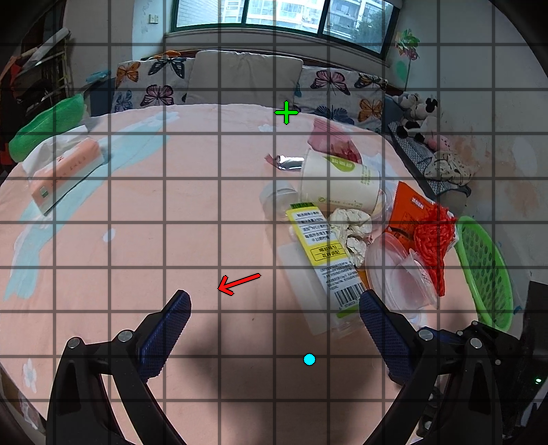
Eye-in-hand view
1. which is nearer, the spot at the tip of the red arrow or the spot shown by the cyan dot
The spot shown by the cyan dot
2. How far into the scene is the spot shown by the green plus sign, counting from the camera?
47 cm
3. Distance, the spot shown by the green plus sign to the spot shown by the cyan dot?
52 cm
